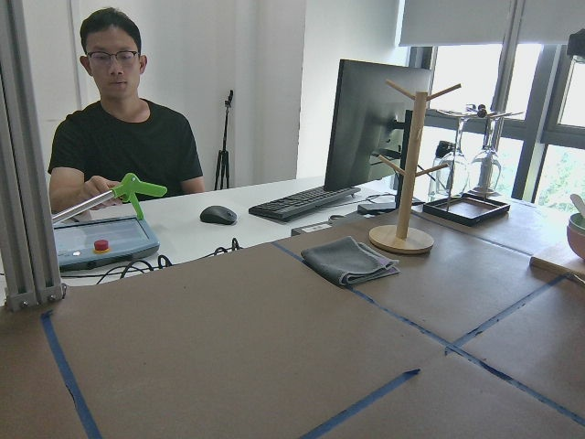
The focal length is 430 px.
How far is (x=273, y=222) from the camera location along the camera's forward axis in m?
1.232

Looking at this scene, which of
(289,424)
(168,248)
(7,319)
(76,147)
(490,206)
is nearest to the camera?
(289,424)

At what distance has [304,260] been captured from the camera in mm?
746

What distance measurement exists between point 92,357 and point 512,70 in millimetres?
1227

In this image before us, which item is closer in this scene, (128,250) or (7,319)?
(7,319)

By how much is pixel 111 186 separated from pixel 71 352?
0.653 metres

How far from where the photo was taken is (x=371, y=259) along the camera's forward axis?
73.6 cm

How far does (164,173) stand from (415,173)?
0.998 metres

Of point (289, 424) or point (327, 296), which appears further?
point (327, 296)

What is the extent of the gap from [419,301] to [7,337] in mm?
548

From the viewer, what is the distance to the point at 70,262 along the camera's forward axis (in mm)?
877

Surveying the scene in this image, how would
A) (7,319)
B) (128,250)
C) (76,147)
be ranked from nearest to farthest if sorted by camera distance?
(7,319), (128,250), (76,147)

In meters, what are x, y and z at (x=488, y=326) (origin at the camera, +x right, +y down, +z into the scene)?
(0.268, 0.143, 0.583)

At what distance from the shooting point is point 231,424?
40.0 cm

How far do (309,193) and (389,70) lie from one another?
0.494m

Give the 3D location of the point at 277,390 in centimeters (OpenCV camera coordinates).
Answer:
(-1.6, 17.7, 44.5)

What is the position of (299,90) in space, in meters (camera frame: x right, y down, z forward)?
(0.035, -0.718, 2.314)

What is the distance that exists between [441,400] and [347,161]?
72.6cm

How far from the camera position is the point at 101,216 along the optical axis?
1149mm

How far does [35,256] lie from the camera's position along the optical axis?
0.549 metres

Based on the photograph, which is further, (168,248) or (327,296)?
(168,248)

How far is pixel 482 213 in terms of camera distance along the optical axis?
41.08 inches

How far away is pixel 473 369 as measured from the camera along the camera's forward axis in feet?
1.615
